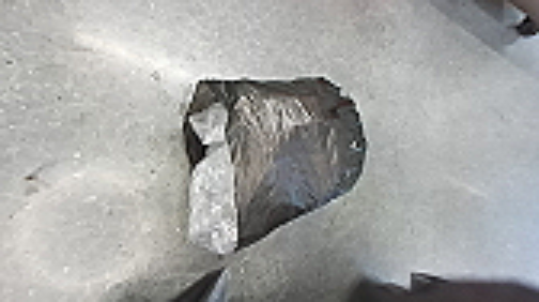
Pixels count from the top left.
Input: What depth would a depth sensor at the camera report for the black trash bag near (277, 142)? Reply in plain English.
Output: The black trash bag near (277, 142) sits about 46 cm away.
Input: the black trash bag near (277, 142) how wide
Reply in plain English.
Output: Maybe 31 cm.
